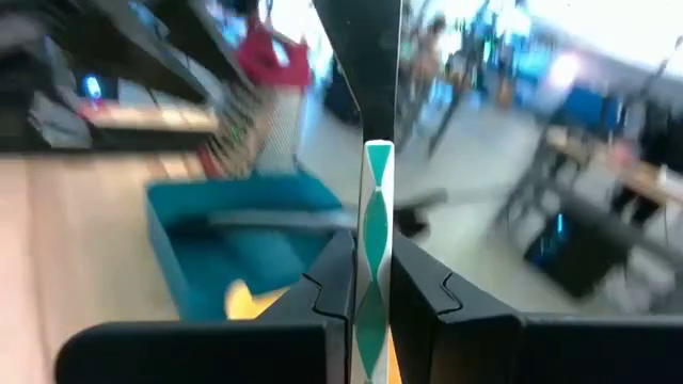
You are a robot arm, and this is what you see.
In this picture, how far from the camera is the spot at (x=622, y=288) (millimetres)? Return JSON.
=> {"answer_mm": 2464}
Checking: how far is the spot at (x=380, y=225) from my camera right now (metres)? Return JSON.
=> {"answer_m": 0.085}
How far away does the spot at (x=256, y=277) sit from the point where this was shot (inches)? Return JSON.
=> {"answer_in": 16.9}
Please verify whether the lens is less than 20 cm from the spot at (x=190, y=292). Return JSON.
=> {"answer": false}
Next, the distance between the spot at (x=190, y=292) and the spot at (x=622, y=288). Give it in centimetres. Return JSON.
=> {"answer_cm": 311.9}
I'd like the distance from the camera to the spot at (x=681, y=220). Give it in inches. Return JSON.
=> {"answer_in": 102.9}
